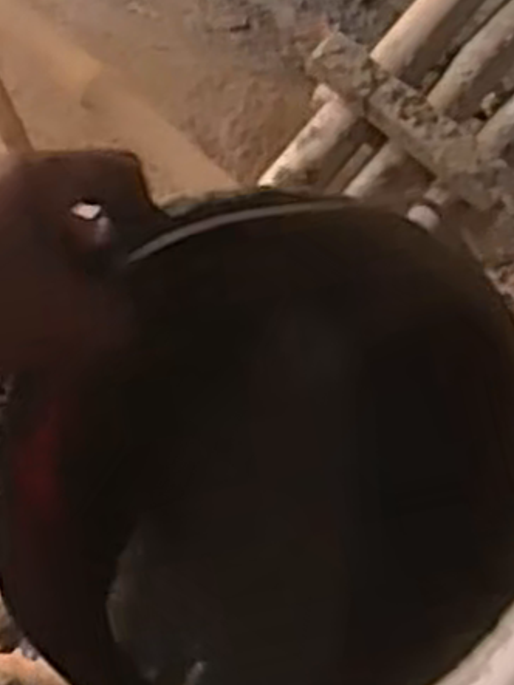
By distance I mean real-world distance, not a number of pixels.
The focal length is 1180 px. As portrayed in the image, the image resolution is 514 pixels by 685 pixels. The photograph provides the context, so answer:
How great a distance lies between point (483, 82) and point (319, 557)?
988 mm

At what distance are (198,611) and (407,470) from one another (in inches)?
4.04

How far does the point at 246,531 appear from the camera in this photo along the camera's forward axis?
0.49 metres

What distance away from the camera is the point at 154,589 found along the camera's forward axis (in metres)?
0.49

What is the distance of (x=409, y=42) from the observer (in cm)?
137.0

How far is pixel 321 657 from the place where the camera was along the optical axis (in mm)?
484

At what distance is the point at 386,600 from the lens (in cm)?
48.7

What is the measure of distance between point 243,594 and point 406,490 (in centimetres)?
7.9

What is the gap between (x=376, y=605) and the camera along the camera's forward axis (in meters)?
0.49

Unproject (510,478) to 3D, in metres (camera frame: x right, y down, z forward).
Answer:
(0.102, 0.055, 0.488)

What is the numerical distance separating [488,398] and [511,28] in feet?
3.18

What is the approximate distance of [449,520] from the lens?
488 mm

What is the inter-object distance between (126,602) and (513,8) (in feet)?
3.50

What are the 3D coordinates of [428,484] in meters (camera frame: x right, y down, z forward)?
(0.069, 0.058, 0.489)

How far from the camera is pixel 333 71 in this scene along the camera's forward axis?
1.33m

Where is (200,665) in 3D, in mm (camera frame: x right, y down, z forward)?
(-23, 131, 484)

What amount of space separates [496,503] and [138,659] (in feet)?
0.52

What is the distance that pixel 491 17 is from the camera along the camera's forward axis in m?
1.36
